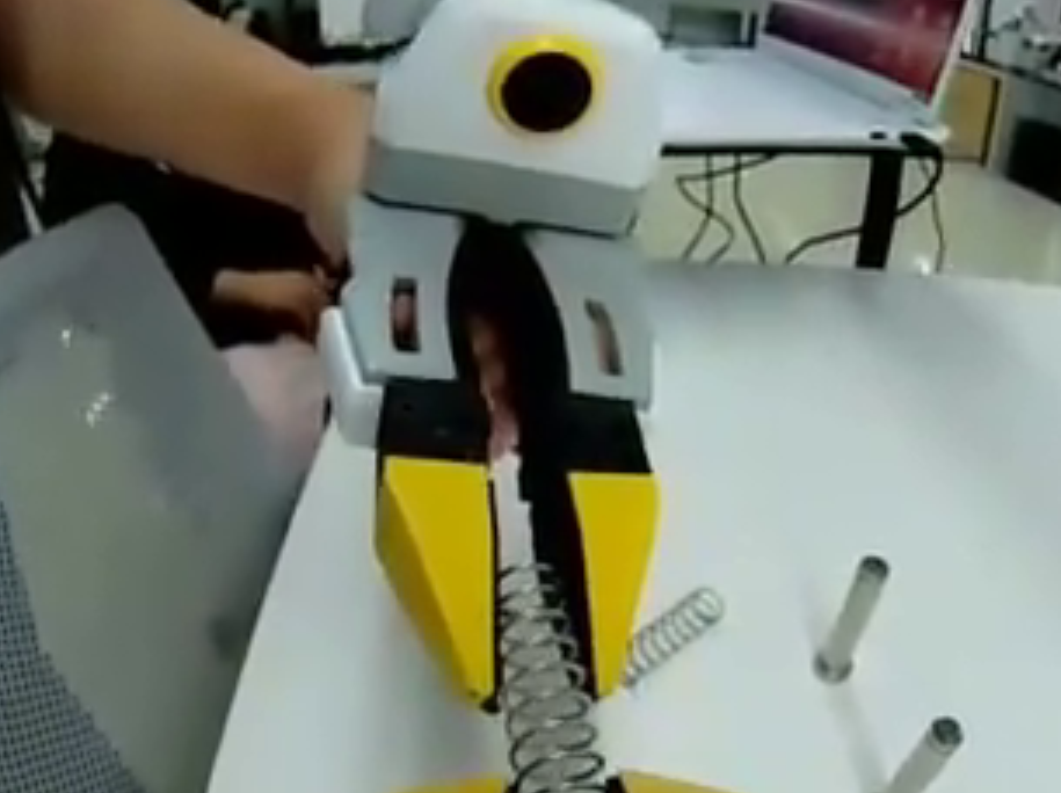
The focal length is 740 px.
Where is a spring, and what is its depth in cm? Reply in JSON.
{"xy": [558, 787], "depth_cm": 12.2}
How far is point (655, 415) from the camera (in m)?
0.41
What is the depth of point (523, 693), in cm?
13.4
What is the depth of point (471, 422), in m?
0.16
